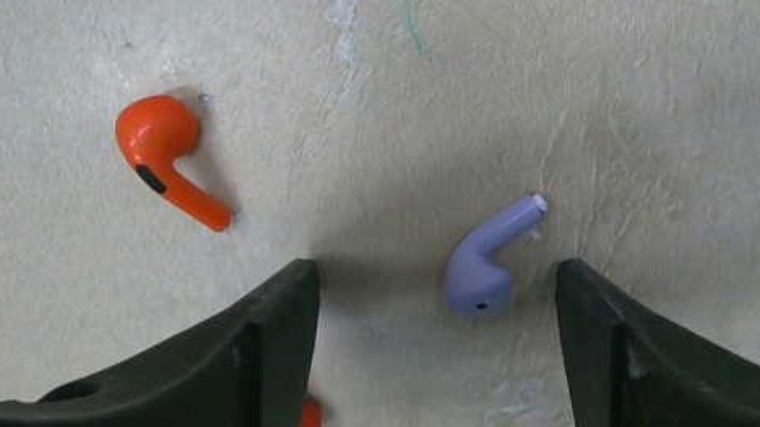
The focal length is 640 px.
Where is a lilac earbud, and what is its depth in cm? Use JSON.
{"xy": [476, 286], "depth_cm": 14.9}
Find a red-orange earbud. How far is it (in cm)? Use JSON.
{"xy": [156, 129], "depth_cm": 13.2}
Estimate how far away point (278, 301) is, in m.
0.114
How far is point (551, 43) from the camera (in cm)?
13.5
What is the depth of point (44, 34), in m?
0.136
